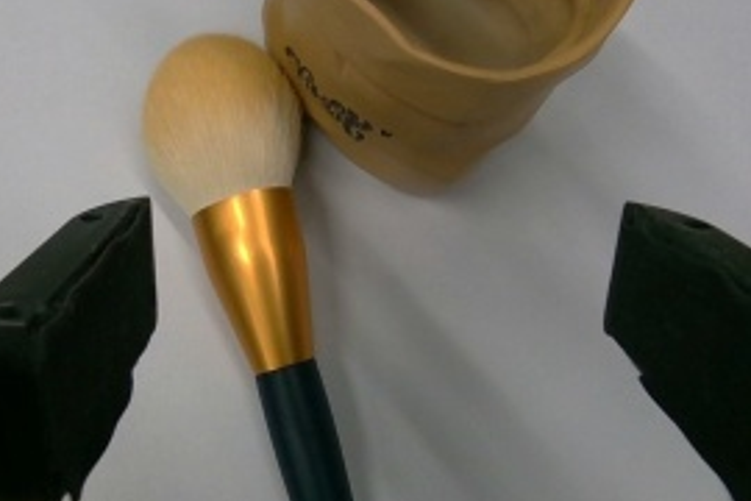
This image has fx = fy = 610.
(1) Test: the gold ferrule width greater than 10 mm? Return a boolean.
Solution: true
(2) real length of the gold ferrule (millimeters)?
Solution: 45 mm
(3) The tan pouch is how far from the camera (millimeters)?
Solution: 183 mm
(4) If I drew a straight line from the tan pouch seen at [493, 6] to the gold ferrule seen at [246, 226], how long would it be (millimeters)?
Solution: 100 mm
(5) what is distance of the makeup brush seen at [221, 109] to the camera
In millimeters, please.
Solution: 158 mm
